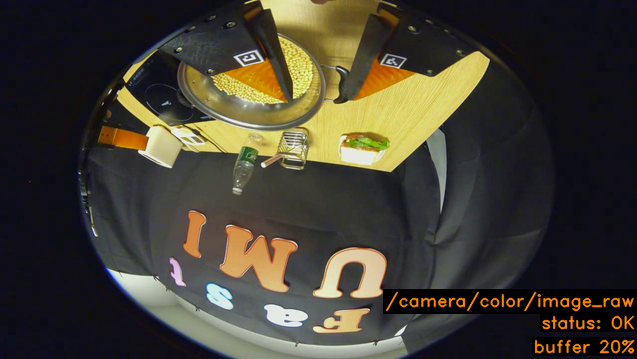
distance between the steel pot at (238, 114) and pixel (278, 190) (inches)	19.1
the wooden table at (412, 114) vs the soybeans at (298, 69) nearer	soybeans
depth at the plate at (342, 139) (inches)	17.3
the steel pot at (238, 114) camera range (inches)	11.8
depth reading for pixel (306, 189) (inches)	28.6
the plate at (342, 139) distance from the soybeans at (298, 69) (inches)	10.5
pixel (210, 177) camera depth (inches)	29.3
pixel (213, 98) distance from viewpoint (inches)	9.9
